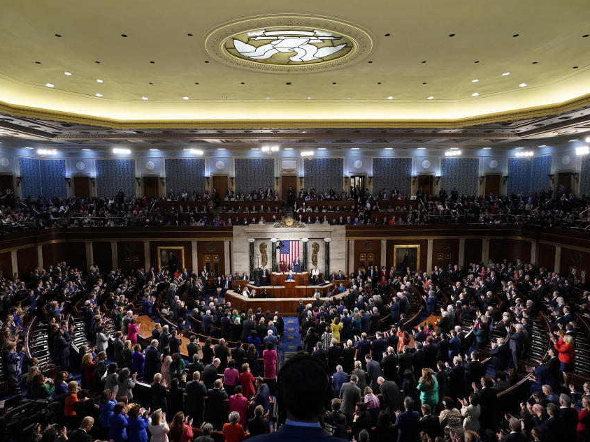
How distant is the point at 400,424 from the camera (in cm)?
563

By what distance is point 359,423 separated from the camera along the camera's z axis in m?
5.66

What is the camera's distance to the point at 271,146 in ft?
64.5

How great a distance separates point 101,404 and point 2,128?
1663 cm

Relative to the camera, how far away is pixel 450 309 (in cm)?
1217

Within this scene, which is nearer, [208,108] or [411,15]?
[411,15]

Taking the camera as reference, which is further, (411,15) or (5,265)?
(5,265)

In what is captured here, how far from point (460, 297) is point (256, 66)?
11.5m

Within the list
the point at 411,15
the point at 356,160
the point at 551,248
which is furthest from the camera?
the point at 356,160

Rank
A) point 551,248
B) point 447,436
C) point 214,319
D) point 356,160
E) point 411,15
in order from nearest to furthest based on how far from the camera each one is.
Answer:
point 447,436, point 411,15, point 214,319, point 551,248, point 356,160

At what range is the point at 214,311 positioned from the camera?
13327mm

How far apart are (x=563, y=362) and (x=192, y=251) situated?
19.0 meters

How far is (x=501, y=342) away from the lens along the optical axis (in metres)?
9.36

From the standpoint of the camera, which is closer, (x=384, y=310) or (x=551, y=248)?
(x=384, y=310)

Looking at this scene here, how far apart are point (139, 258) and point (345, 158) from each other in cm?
1613

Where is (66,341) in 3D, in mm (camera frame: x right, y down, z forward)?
(-6246, 3307, 9727)

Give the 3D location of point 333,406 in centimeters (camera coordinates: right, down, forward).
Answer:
(64, 308, 591)

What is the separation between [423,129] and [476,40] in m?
8.24

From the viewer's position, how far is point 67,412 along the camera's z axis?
609 cm

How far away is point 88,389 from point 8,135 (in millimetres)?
18554

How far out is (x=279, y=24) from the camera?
9.19 meters

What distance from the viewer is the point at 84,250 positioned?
22.1 m

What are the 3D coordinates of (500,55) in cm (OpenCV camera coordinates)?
(654, -528, 1136)
